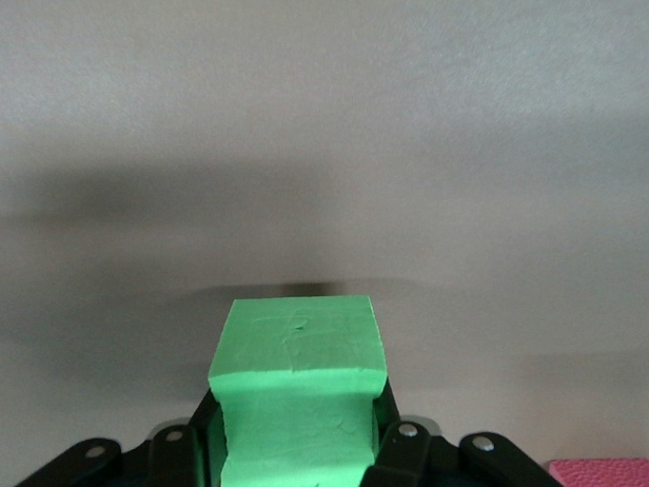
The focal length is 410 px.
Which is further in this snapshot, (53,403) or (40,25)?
(53,403)

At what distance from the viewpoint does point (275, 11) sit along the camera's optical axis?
186mm

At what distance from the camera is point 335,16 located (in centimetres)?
18.5

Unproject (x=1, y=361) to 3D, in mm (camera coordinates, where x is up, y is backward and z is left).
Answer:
(-68, -237, 188)

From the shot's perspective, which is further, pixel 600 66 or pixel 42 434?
pixel 42 434

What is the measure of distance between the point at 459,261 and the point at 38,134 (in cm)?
22.3

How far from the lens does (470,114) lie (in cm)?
19.5

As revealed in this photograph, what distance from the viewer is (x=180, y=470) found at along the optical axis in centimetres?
9.4

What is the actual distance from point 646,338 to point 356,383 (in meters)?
0.190

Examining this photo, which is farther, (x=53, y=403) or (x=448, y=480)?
(x=53, y=403)

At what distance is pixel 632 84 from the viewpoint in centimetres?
18.9

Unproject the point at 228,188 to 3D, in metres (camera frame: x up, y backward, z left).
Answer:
(0.028, -0.206, 0.048)

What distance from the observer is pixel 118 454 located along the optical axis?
0.349 feet

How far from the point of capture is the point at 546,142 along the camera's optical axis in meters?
0.197

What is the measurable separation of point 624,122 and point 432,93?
94 mm

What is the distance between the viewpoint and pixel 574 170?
0.657ft

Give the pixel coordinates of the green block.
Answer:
(296, 396)

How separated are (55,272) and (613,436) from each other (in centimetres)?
33.5
